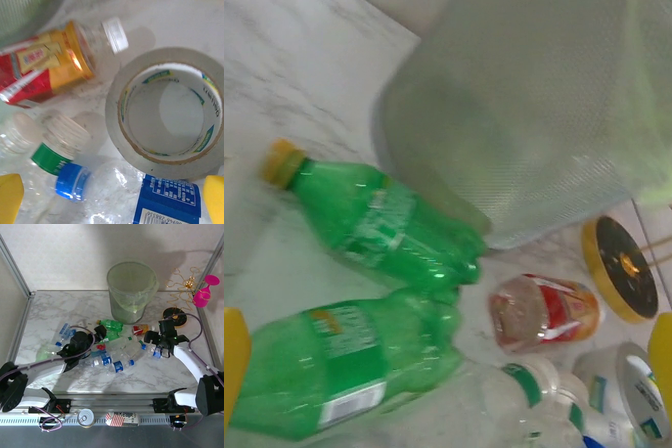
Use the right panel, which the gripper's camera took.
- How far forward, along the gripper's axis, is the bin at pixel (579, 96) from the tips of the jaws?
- 16.6 cm ahead.
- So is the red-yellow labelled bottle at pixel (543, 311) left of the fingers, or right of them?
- Right, as far as I can tell.
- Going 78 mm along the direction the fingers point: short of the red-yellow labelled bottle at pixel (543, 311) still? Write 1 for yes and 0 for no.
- 1
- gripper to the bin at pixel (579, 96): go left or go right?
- Right for the bin at pixel (579, 96).
